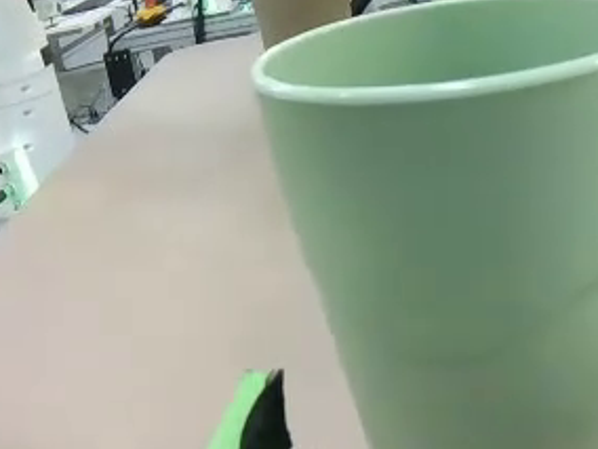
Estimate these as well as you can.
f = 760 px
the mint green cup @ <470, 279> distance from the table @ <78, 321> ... 33.2 centimetres
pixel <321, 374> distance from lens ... 33.5 centimetres
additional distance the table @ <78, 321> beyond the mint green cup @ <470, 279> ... 28.8 centimetres
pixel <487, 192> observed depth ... 12.4 centimetres
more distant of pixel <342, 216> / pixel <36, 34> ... Pixel <36, 34>
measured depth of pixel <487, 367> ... 14.4 centimetres
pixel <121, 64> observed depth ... 266.4 centimetres
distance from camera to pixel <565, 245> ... 12.9 centimetres
